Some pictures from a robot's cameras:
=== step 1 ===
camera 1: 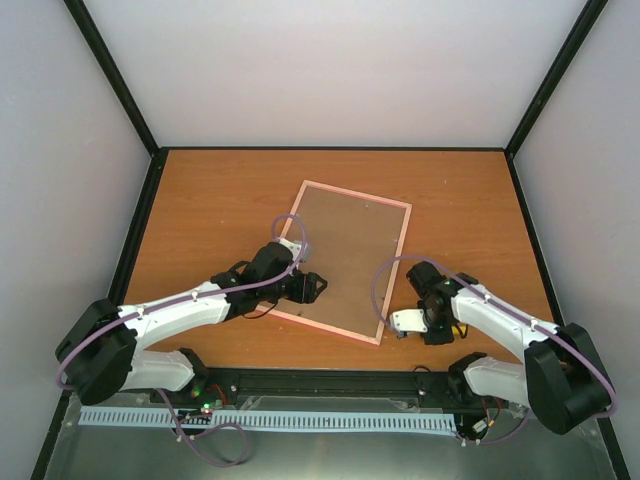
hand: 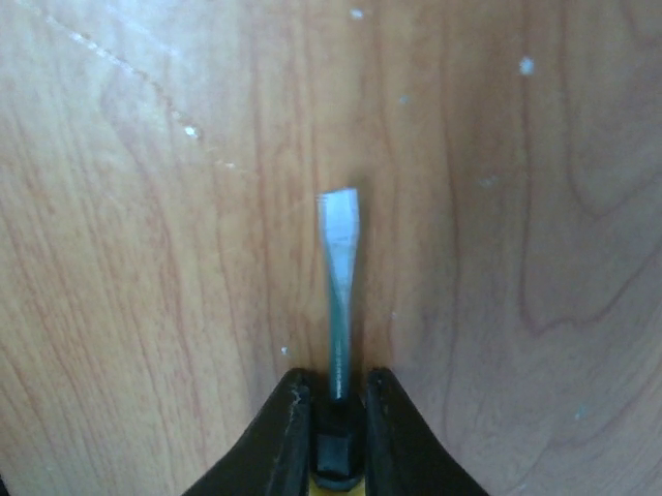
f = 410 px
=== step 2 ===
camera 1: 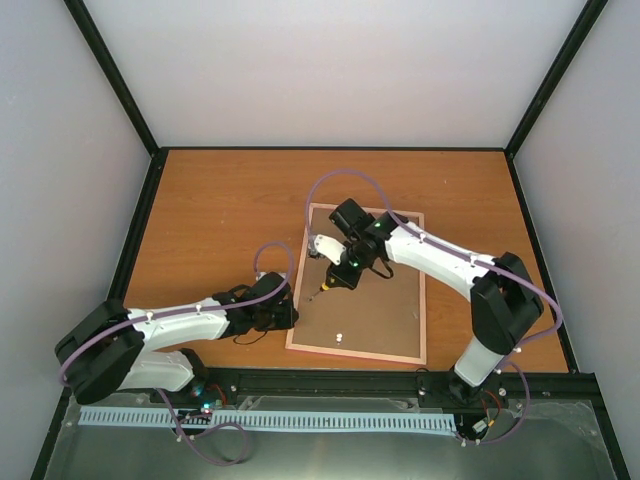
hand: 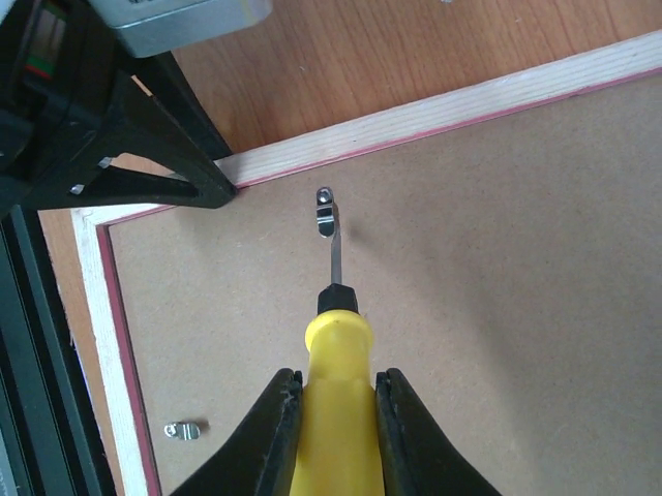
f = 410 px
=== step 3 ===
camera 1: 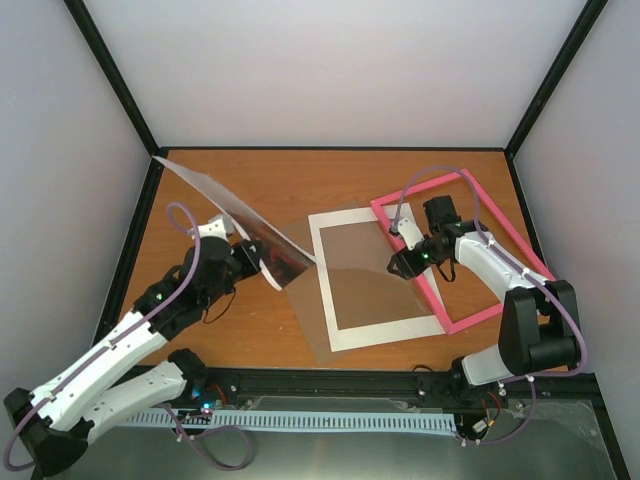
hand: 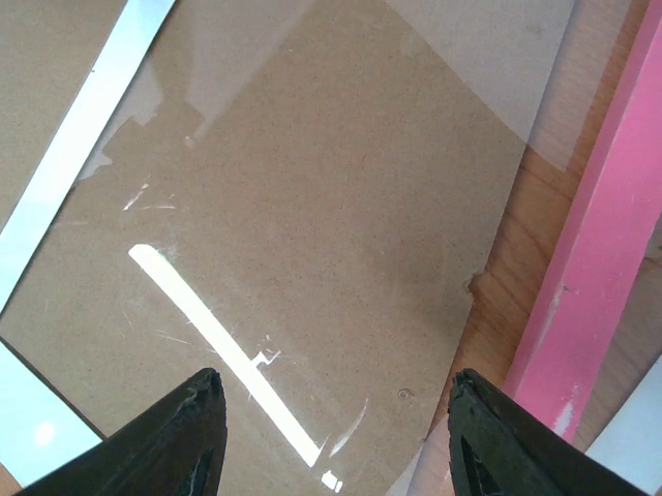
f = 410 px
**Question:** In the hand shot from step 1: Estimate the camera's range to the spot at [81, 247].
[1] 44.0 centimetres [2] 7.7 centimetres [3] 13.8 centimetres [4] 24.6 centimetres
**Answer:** [2]

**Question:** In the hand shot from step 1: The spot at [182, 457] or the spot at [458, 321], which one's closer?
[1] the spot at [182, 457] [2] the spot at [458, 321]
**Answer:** [2]

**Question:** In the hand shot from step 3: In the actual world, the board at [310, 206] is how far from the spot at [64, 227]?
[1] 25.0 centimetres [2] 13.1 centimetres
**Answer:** [2]

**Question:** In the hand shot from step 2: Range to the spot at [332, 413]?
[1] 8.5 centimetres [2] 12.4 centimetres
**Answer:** [1]

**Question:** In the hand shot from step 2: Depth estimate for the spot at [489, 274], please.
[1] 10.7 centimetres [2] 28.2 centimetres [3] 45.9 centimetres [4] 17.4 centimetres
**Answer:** [4]

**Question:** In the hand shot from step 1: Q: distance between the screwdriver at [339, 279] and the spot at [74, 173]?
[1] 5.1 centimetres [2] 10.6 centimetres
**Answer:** [1]

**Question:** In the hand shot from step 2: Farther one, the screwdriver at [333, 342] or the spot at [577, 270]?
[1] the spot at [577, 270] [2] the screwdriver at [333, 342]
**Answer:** [1]

